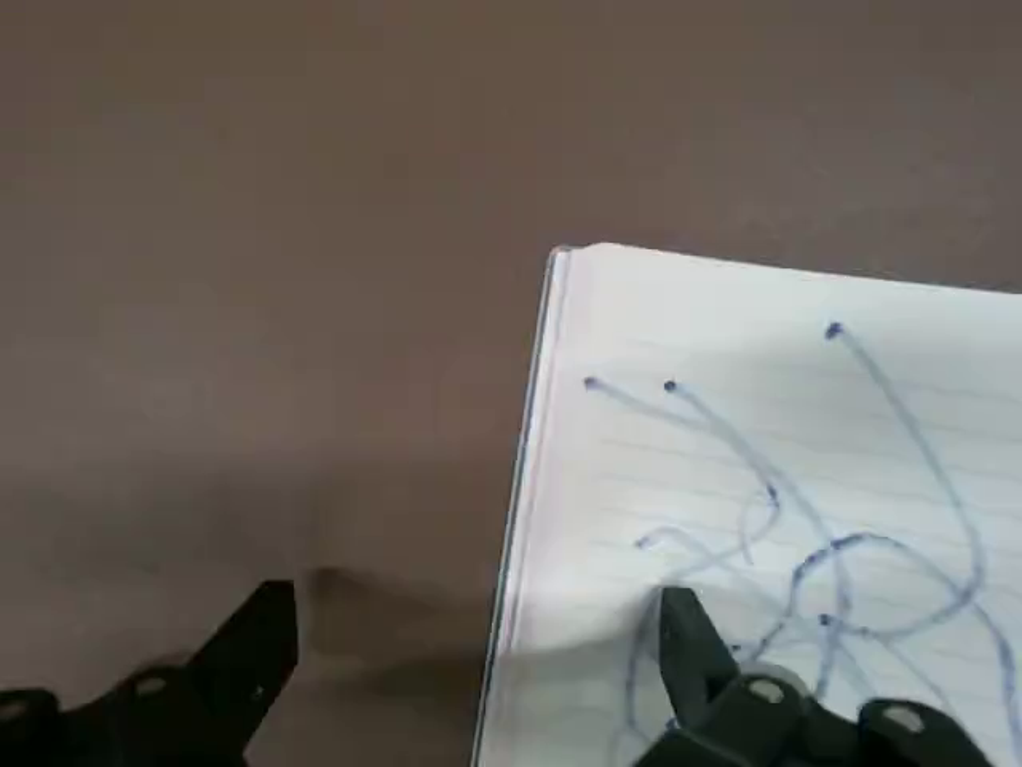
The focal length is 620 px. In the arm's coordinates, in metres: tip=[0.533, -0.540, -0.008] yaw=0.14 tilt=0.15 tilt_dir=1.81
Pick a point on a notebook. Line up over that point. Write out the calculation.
Notebook: at (786, 443)
Going straight down, the gripper lands at: (481, 593)
Offset right in the picture ~ 0.072 m
Offset up in the picture ~ 0.038 m
Picture right, in the arm's axes = (cos(yaw), sin(yaw)) = (cos(0.14), sin(0.14)) = (0.990, 0.140)
Picture up, in the arm's axes = (-sin(yaw), cos(yaw)) = (-0.140, 0.990)
Move = offset right * picture right + offset up * picture up = 0.072 * (0.990, 0.140) + 0.038 * (-0.140, 0.990) = (0.066, 0.048) m
Target = tip + move = (0.533, -0.540) + (0.066, 0.048) = (0.599, -0.492) m
Distance to move = sqrt(0.066**2 + 0.048**2) = 0.082 m
Already lined up (within 0.02 m)? 0.082 >= 0.02, so no
